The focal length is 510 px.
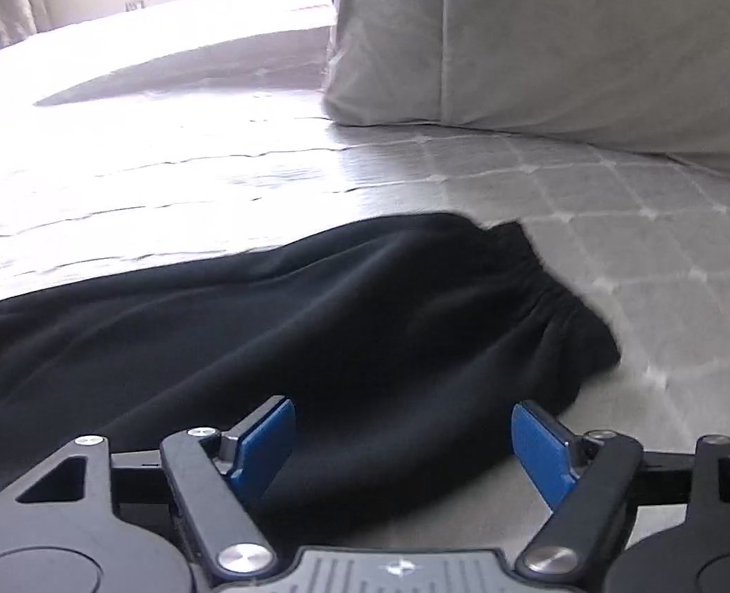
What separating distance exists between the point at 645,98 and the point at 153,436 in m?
0.403

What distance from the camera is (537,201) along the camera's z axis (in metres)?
0.350

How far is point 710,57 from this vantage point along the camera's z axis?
298 millimetres

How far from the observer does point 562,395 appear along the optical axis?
22.1cm

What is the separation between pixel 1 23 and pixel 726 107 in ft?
7.134

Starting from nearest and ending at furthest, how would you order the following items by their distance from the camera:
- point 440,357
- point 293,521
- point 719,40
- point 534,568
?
1. point 534,568
2. point 293,521
3. point 440,357
4. point 719,40

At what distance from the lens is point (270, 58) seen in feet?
1.928

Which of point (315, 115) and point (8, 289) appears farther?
point (315, 115)

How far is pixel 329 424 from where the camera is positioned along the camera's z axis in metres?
0.212

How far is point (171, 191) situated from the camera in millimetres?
401

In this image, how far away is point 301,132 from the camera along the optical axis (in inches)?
18.11

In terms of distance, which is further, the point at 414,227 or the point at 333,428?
the point at 414,227

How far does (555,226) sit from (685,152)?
6.51 inches

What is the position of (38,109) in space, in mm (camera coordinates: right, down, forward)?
(-516, -286, 650)

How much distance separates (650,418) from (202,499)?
21.3 cm

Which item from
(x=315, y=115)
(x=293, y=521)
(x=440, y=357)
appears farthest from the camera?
(x=315, y=115)

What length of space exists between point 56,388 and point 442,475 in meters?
0.208

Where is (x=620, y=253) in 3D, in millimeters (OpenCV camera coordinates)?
(163, -27, 303)

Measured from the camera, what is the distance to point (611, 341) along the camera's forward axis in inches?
9.22

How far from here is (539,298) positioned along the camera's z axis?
253 mm

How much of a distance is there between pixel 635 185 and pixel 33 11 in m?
2.171

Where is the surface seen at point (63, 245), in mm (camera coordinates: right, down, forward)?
(-239, -39, 357)

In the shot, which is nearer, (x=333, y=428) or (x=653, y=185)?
(x=333, y=428)
